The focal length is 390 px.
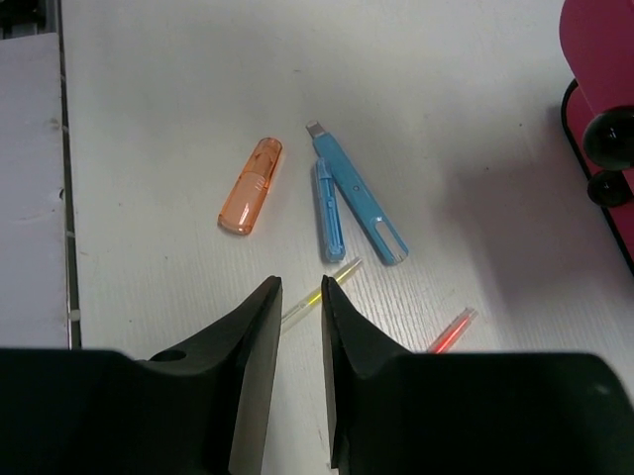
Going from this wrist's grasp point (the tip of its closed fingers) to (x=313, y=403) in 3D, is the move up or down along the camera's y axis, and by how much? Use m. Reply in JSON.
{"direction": "down", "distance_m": 0.097}

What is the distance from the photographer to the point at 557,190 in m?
0.327

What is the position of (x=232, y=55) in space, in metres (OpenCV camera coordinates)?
(-0.078, -0.172, 0.353)

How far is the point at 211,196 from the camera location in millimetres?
315

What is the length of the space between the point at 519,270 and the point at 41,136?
0.409 metres

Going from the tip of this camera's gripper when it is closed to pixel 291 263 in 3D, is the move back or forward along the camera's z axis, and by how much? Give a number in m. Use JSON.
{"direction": "forward", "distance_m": 0.152}

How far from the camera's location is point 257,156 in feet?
1.034

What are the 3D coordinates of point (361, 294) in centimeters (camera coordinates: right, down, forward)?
(3.3, 3.9, 29.7)

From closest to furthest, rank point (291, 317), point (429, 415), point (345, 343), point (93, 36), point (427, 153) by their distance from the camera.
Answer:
point (429, 415) → point (345, 343) → point (291, 317) → point (427, 153) → point (93, 36)

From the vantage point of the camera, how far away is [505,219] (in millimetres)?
318

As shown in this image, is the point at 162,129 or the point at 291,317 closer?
the point at 291,317

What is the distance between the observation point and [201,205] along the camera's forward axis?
313mm

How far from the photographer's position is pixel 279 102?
341 mm

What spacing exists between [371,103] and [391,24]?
0.305 feet

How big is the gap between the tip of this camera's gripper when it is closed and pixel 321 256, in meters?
0.156

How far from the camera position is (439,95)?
34.9 centimetres

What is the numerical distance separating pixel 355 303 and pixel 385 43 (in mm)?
247

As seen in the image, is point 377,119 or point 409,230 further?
point 377,119

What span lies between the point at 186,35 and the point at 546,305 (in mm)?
390

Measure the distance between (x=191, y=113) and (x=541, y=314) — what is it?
0.331m

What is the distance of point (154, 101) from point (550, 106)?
35.6 centimetres

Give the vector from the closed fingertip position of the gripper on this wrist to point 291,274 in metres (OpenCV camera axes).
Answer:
(-0.013, 0.007, 0.150)

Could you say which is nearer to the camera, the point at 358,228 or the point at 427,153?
the point at 358,228

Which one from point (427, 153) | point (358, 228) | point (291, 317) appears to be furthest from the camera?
point (427, 153)

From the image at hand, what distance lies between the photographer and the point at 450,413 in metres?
0.031

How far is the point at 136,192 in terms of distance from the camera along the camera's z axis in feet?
1.029

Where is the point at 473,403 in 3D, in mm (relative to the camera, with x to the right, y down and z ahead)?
(13, 13, 31)
